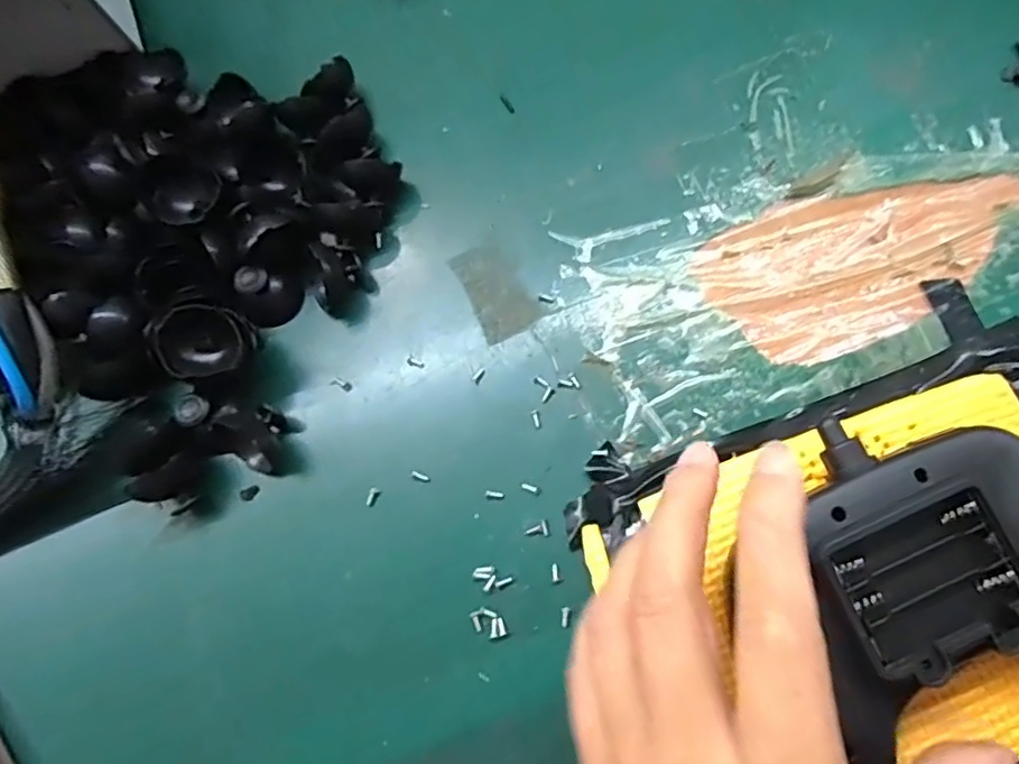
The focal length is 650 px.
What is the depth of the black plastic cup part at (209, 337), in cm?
24.1
